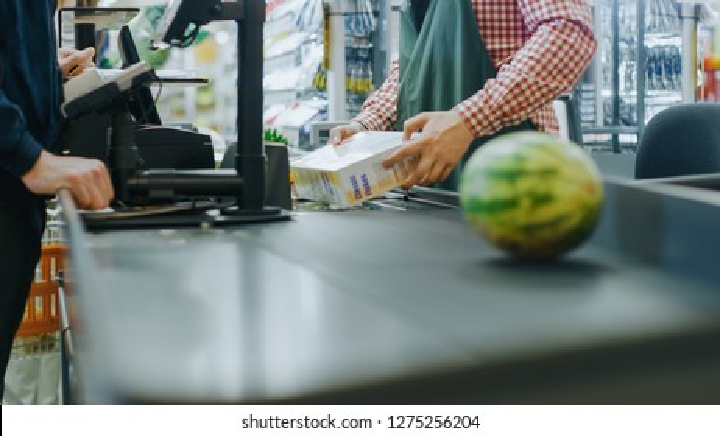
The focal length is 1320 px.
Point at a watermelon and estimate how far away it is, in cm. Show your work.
Position in the image: (532, 193)
Opposite edges: (460, 181), (600, 207)
Size in the image = sqrt((600 - 460)^2 + (207 - 181)^2) = 142 px
Physical size: about 22.0 cm
Distance = focal length * physical size / size in the image = 1320 * 22.0 / 142 = 204.5 cm
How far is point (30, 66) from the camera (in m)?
3.040
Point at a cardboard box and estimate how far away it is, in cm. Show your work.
Position in the image: (351, 170)
Opposite edges: (295, 182), (413, 156)
Size in the image = sqrt((413 - 295)^2 + (182 - 156)^2) = 121 px
Physical size: about 25.9 cm
Distance = focal length * physical size / size in the image = 1320 * 25.9 / 121 = 282.5 cm
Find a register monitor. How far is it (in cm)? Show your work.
Position in the image: (142, 94)
Opposite edges: (122, 27), (148, 123)
Size in the image = sqrt((148 - 122)^2 + (123 - 27)^2) = 99 px
Physical size: about 24.2 cm
Distance = focal length * physical size / size in the image = 1320 * 24.2 / 99 = 322.7 cm
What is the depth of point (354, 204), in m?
2.813
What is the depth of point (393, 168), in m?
2.804
